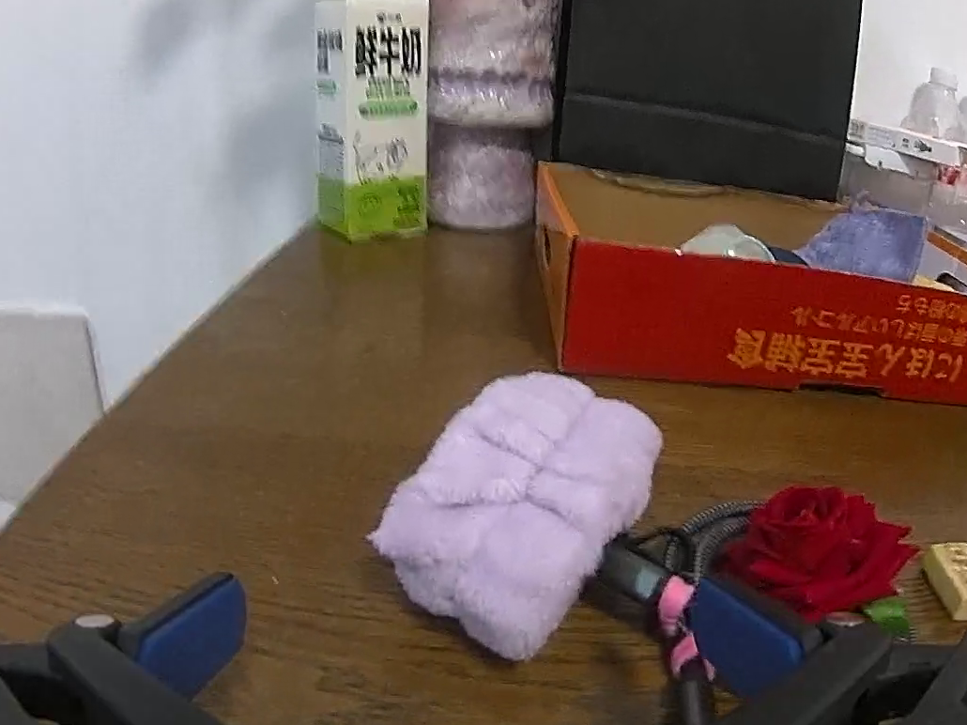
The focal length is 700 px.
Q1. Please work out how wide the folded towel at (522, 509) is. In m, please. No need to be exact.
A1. Around 0.06 m

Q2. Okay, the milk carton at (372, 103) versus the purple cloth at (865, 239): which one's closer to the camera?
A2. The purple cloth

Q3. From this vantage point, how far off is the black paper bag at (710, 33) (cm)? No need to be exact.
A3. Around 51 cm

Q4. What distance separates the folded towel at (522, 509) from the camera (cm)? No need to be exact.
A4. Around 18 cm

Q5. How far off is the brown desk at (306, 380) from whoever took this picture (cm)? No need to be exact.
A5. Around 34 cm

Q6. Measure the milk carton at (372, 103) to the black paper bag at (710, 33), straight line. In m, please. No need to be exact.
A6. Around 0.29 m

